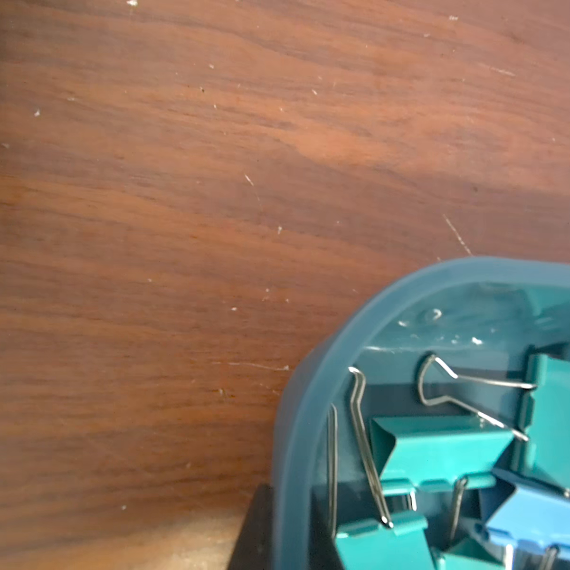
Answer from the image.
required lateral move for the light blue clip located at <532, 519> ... Right
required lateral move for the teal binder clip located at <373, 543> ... Right
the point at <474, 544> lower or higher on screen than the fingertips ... Lower
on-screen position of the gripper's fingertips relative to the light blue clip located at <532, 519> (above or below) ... Above
